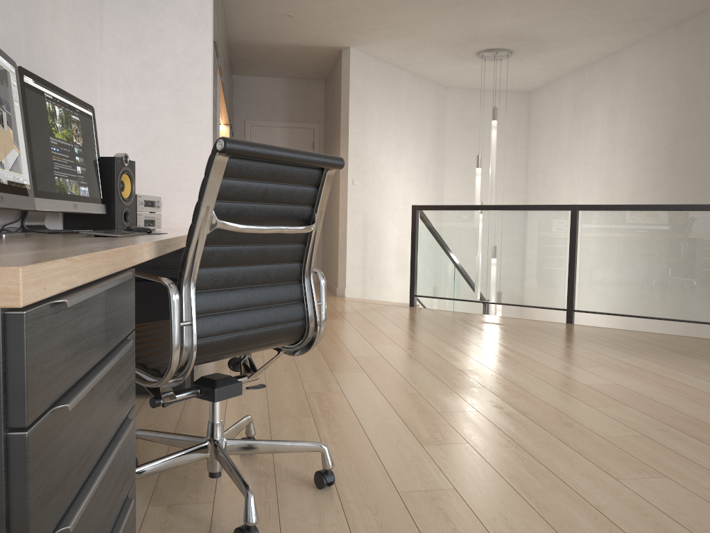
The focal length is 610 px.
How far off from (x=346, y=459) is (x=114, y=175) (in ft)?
5.24

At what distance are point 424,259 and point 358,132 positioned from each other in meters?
1.76

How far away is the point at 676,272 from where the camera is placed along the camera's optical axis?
4.73 meters

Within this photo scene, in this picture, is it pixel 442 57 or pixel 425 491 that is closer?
pixel 425 491

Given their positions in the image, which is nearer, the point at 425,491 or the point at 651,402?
the point at 425,491

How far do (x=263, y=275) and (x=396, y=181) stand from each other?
5.95 meters

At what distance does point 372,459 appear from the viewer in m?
2.11

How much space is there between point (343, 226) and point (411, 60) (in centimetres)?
211

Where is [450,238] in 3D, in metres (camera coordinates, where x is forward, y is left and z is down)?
(5.83, -0.90, -0.27)

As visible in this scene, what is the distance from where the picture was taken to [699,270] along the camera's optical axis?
4642 millimetres

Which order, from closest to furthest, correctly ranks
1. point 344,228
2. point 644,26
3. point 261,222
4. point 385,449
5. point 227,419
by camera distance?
point 261,222 → point 385,449 → point 227,419 → point 644,26 → point 344,228

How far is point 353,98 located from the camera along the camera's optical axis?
6709 millimetres

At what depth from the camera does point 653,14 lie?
5.44m

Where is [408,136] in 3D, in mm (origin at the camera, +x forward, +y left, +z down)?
(7696, -673, -1627)

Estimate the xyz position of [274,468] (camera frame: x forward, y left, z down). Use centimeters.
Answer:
(201, 26, 66)

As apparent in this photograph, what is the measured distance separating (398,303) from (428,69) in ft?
9.97

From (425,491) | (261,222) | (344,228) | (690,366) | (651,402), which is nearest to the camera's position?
(261,222)

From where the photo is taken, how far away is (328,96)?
7757mm

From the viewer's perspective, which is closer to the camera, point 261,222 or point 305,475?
point 261,222

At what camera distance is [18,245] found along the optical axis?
1.12m

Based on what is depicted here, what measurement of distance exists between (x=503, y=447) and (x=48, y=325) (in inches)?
73.6

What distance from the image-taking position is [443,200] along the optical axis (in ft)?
28.0

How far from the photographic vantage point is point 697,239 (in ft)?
15.2
